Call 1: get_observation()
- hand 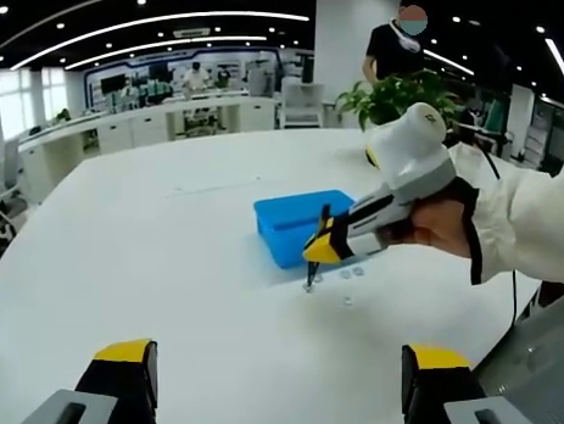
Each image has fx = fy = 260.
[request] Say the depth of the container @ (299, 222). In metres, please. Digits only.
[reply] 0.459
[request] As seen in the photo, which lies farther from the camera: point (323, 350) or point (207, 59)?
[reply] point (207, 59)
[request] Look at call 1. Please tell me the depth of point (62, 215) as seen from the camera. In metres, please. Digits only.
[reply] 0.472
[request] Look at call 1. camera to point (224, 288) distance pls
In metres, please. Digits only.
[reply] 0.321
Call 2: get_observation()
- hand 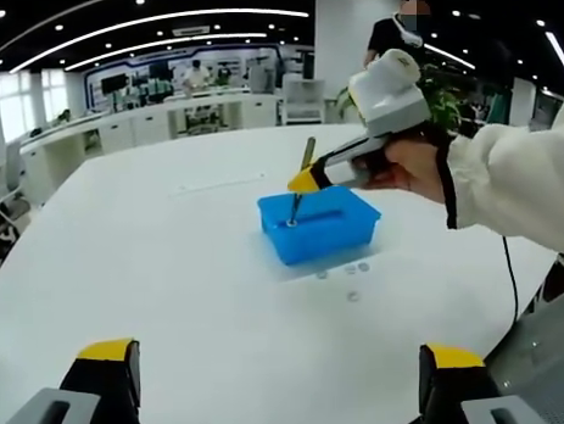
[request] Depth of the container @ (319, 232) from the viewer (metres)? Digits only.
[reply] 0.347
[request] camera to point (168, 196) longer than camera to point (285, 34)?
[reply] no
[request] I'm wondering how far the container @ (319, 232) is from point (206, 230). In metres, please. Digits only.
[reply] 0.203
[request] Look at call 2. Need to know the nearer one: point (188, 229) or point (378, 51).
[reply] point (188, 229)
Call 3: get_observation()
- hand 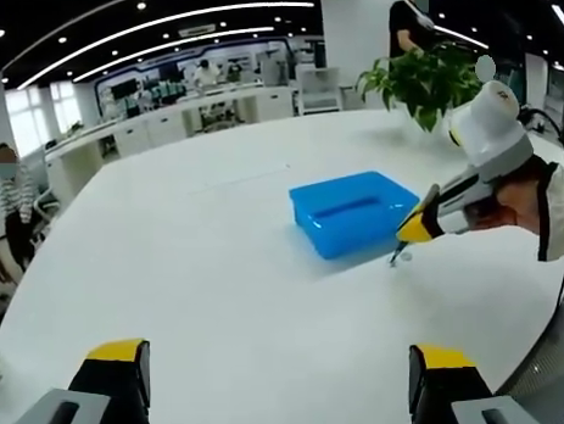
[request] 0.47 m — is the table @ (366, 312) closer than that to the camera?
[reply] yes
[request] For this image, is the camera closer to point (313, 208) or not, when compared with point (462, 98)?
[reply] yes
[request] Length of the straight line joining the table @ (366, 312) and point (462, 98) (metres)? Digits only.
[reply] 0.636
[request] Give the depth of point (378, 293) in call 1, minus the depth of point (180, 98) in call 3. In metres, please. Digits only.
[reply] -4.289
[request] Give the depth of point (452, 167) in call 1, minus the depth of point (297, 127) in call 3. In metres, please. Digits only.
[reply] -0.776
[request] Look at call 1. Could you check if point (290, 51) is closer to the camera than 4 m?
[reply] no
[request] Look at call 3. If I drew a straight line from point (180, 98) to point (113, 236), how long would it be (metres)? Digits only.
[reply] 5.103
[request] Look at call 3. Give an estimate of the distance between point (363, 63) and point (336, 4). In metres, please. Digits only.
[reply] 1.041
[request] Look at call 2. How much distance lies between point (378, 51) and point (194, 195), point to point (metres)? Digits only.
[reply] 1.514
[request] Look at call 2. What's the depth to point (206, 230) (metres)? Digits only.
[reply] 0.434
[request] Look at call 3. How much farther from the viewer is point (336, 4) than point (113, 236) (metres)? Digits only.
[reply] 2.166
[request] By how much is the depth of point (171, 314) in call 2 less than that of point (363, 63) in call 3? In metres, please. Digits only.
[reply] 2.409
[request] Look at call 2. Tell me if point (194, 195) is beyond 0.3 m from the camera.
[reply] yes
